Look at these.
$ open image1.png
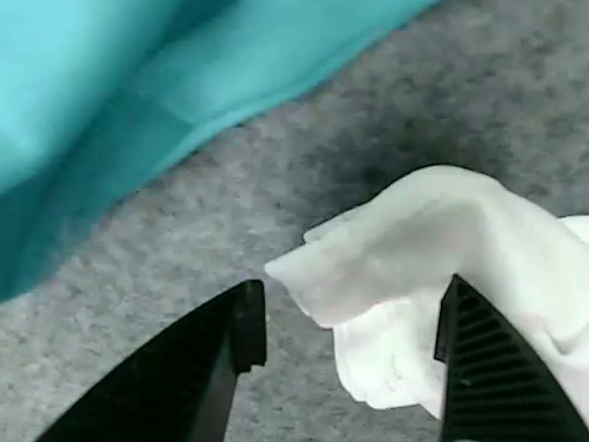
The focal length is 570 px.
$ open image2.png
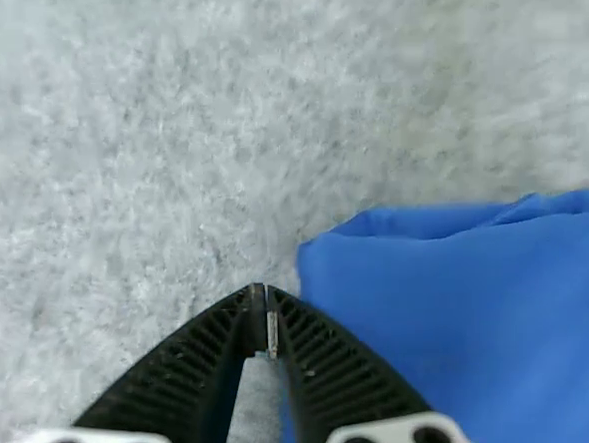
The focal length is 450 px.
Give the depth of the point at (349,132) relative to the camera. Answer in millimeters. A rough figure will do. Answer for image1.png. 116mm
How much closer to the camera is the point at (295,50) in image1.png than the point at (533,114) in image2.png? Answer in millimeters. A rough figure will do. 70mm
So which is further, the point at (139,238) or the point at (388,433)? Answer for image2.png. the point at (139,238)
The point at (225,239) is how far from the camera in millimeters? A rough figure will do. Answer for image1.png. 133mm
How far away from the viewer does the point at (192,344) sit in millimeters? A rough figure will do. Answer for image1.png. 109mm
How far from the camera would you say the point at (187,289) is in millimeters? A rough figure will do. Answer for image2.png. 152mm
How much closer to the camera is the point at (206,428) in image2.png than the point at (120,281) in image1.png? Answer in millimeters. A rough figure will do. 60mm
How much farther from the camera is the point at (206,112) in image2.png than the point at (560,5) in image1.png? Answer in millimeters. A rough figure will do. 48mm
